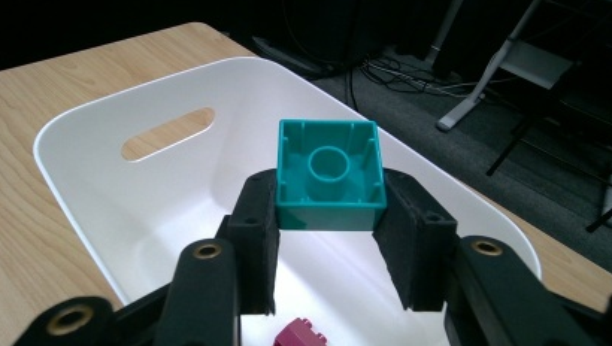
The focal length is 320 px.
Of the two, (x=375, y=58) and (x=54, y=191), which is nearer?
(x=54, y=191)

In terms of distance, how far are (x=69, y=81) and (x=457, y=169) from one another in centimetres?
145.6

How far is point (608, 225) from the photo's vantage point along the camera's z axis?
140.3cm

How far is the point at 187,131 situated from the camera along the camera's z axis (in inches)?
15.93

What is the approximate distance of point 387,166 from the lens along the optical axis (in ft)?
0.779

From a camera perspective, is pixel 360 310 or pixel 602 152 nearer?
pixel 360 310

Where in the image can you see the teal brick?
(327, 175)

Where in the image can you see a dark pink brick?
(299,337)

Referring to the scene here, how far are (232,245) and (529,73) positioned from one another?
202.6cm

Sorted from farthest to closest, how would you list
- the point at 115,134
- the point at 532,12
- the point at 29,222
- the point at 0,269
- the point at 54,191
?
the point at 532,12 → the point at 29,222 → the point at 0,269 → the point at 115,134 → the point at 54,191

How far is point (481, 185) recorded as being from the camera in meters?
1.434

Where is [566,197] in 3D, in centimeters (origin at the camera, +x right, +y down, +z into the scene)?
(118.2, 11.2, 148.0)

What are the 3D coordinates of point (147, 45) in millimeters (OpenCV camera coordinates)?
(-259, -208, 520)

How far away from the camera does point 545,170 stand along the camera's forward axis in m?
1.587

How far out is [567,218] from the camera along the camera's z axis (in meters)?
1.394

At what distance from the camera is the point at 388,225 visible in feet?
0.294

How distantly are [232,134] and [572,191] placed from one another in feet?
5.870

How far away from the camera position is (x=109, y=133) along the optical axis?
217 mm

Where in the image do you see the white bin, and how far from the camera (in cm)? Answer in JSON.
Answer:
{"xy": [82, 172], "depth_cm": 21.0}
